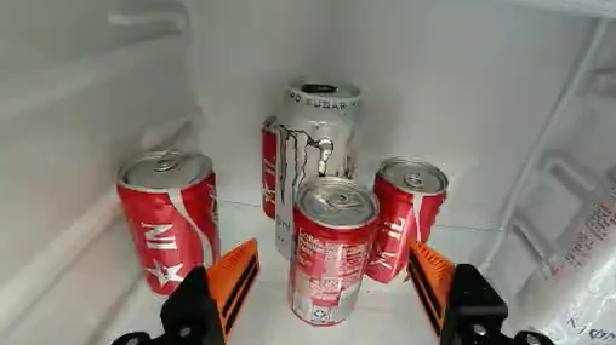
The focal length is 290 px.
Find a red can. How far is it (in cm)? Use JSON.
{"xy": [409, 188], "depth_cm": 21.4}
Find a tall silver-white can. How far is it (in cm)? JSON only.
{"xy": [317, 116], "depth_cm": 19.7}
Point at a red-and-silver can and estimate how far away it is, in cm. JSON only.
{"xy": [166, 189], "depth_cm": 17.4}
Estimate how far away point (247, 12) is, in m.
0.261
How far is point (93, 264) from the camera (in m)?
0.184
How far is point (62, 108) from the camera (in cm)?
14.8
